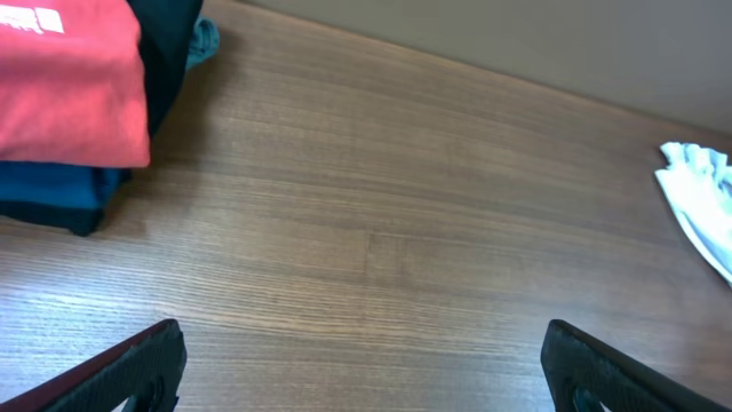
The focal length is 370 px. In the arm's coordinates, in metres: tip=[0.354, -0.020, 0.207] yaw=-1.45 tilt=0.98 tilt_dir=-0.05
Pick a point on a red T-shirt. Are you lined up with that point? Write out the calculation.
Red T-shirt: at (72, 70)
Where the gripper would land, going straight down: (289, 384)
Error right in the image: about -0.160 m
Error up in the image: about 0.165 m
Image right, in the arm's axes = (cos(yaw), sin(yaw)) = (cos(-1.45), sin(-1.45)) = (0.121, -0.993)
Image up, in the arm's axes = (-sin(yaw), cos(yaw)) = (0.993, 0.121)
Move = error right * image right + error up * image up = -0.160 * (0.121, -0.993) + 0.165 * (0.993, 0.121) = (0.144, 0.179) m
Target = tip + move = (0.354, -0.020) + (0.144, 0.179) = (0.498, 0.159) m
Length of the move = sqrt(0.144^2 + 0.179^2) = 0.230 m
Lined up (within 0.02 m)? 0.230 >= 0.02, so no
